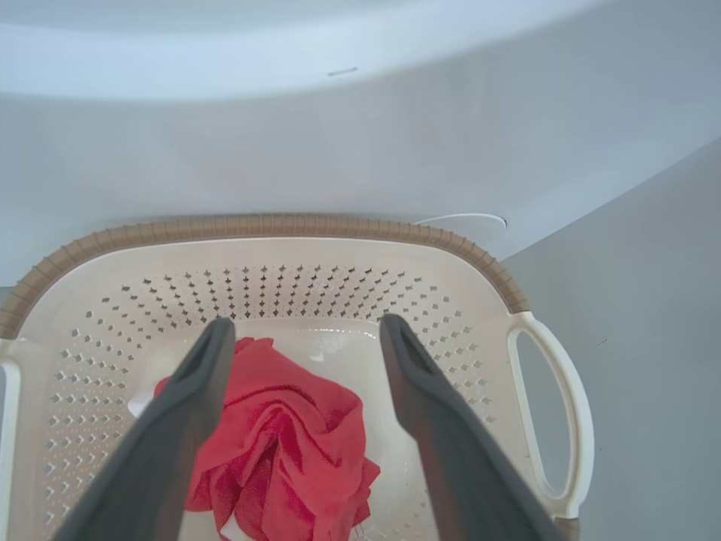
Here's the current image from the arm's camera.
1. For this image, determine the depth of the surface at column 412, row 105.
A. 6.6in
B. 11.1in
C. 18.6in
A
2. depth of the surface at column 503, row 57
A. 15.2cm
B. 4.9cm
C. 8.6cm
A
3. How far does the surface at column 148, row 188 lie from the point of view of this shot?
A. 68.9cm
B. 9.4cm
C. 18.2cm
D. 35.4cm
C
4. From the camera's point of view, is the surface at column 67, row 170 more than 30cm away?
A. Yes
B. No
B
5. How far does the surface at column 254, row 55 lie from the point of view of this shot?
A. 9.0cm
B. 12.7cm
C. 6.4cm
B
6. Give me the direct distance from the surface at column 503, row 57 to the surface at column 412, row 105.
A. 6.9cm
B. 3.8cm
B
